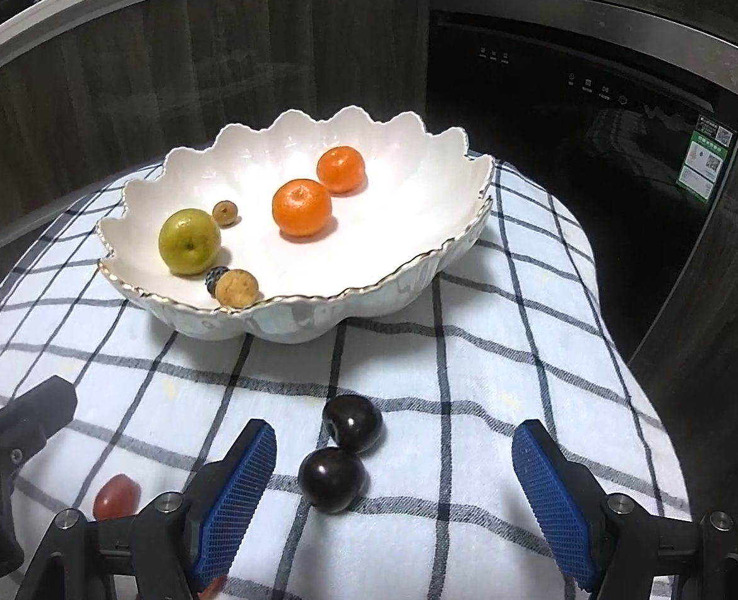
### checking depth order, pixel (x=438, y=49) or pixel (x=115, y=226) nearer the camera?
pixel (x=115, y=226)

### Compute the depth of pixel (x=648, y=110) in camera coordinates. Report lengths in inches. A rough figure will do. Just the number.
12

### From where the camera stands, is pixel (x=147, y=203) or pixel (x=127, y=411) closer?
pixel (x=127, y=411)

### Which is closer to the camera if you compare pixel (x=273, y=596) and pixel (x=591, y=280)?
pixel (x=273, y=596)

